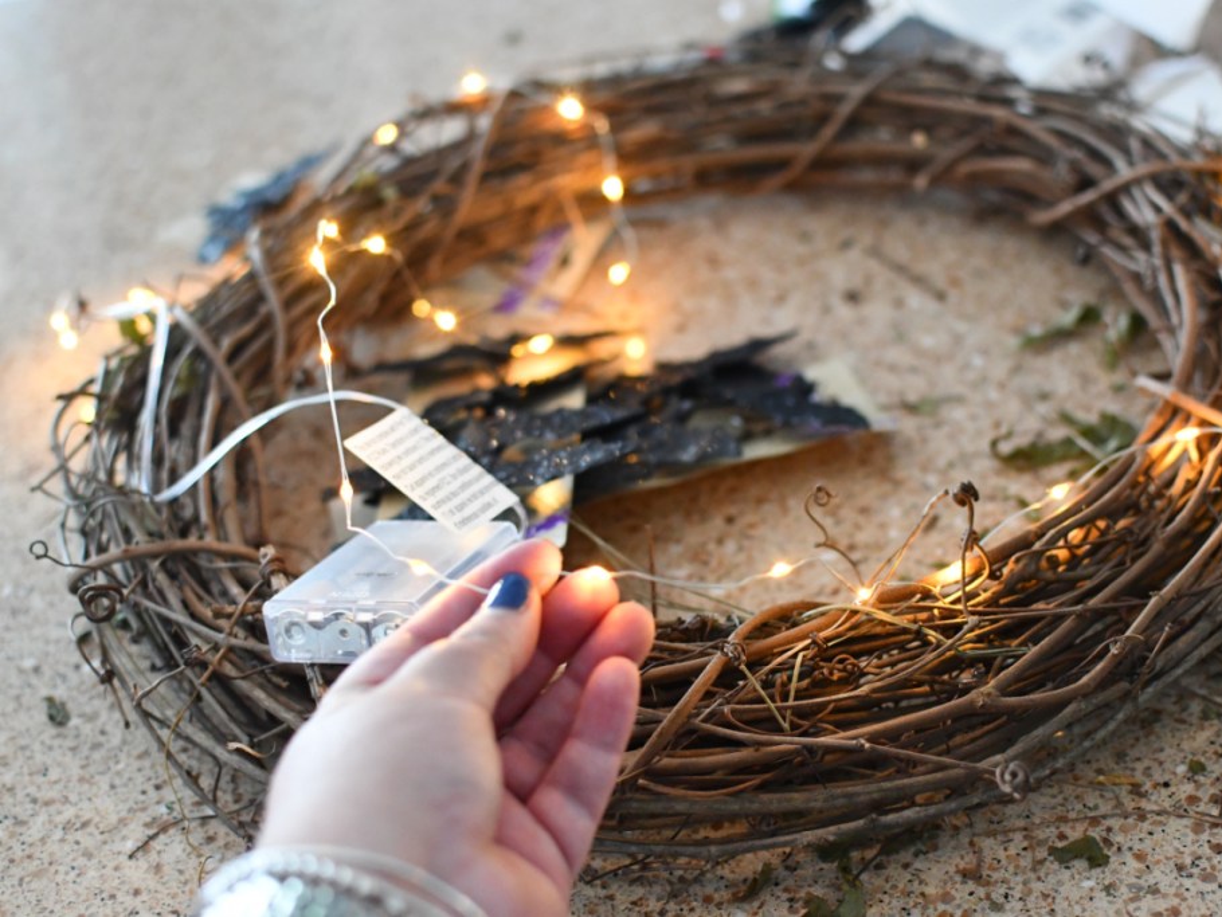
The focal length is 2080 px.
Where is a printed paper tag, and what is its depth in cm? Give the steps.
Pixel: (431, 470)
Edge pixels: (364, 428), (501, 513)
Span in the image = sqrt((501 - 364)^2 + (513 - 428)^2) = 161 px
True span: about 4.7 cm
Depth = focal length * true span / span in the image = 2080 * 4.7 / 161 = 60.7 cm
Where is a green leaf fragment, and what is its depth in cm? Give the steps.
Pixel: (1070, 445)
Edge pixels: (995, 458), (1135, 427)
Span in the image = sqrt((1135 - 995)^2 + (458 - 427)^2) = 143 px
True span: about 4.7 cm
Depth = focal length * true span / span in the image = 2080 * 4.7 / 143 = 68.4 cm
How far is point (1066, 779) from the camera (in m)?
0.578
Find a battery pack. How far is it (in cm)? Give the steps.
Pixel: (373, 586)
Edge pixels: (269, 641), (508, 522)
Span in the image = sqrt((508 - 269)^2 + (641 - 522)^2) = 267 px
True span: about 7.3 cm
Depth = focal length * true span / span in the image = 2080 * 7.3 / 267 = 56.9 cm
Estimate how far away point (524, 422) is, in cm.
67.5
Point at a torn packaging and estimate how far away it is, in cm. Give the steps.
Pixel: (635, 422)
Edge pixels: (355, 475), (862, 414)
Span in the image = sqrt((862 - 355)^2 + (475 - 414)^2) = 511 px
True span: about 16.8 cm
Depth = focal length * true span / span in the image = 2080 * 16.8 / 511 = 68.4 cm
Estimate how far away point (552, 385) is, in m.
0.703
